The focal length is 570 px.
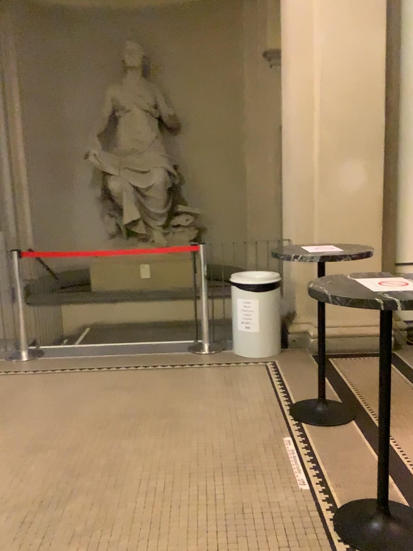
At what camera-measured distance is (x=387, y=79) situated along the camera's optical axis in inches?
193

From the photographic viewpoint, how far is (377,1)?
4734 mm

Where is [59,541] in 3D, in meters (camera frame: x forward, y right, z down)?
(2.54, -0.66, 1.19)

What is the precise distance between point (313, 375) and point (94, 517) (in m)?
2.30

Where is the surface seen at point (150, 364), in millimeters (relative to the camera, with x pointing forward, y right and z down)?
(4959, -489, 780)

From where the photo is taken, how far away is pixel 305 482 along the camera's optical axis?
2.93m

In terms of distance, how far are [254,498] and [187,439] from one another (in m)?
0.78

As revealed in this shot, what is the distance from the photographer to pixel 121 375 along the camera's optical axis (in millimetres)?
4727

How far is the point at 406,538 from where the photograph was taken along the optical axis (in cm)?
245

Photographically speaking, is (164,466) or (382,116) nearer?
(164,466)

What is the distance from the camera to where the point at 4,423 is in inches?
150

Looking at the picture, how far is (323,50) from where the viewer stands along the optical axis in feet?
15.7

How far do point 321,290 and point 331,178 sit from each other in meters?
2.94

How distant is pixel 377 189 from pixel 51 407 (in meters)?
3.24

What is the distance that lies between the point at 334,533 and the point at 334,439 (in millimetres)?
962

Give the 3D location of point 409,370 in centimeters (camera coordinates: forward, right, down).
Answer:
(447, 159, 74)

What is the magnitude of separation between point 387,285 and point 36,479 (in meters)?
2.12

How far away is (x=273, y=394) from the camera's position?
417 cm

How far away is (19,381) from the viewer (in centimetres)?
464
